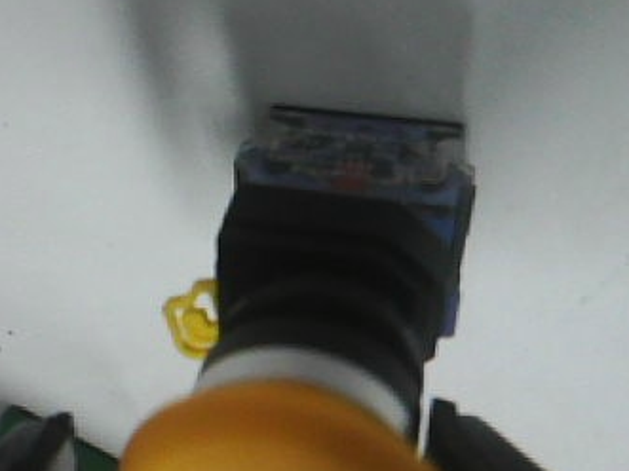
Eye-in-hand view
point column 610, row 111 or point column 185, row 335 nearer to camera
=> point column 610, row 111
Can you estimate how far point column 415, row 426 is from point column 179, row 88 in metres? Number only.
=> 0.073
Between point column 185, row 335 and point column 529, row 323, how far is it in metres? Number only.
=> 0.066
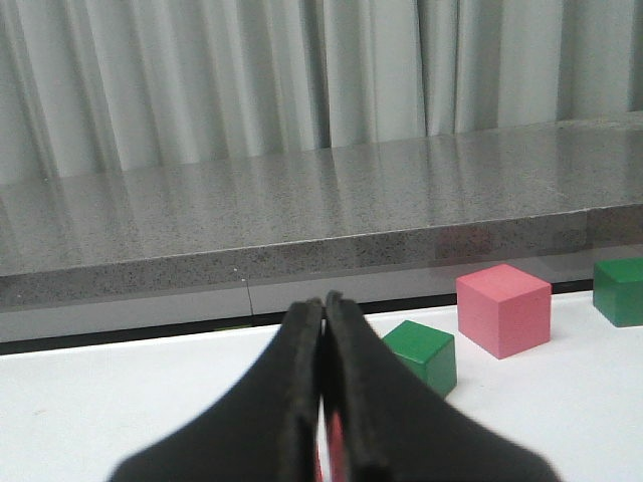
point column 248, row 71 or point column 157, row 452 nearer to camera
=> point column 157, row 452
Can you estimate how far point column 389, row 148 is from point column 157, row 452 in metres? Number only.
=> 0.981
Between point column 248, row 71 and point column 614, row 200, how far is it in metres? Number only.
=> 0.750
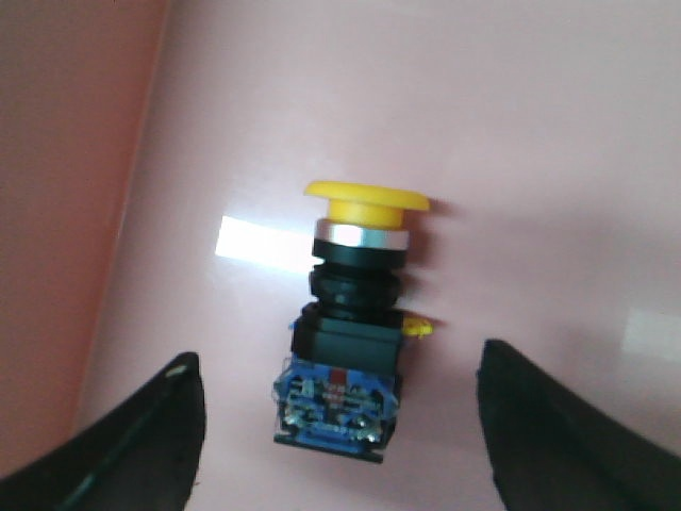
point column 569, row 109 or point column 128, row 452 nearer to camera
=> point column 128, row 452
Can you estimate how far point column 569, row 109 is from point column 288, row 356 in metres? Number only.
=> 0.126
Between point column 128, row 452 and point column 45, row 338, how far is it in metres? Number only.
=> 0.110
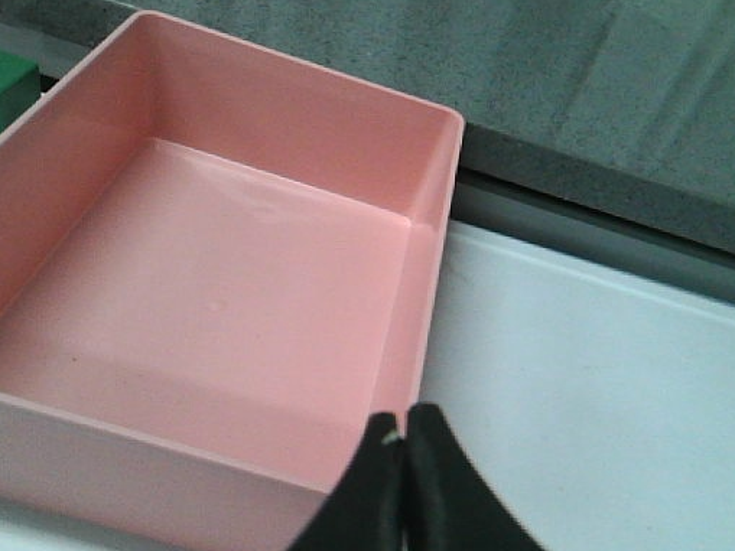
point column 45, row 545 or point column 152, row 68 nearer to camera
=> point column 45, row 545
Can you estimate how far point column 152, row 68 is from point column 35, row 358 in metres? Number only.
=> 0.229
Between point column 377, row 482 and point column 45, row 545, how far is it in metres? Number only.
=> 0.308
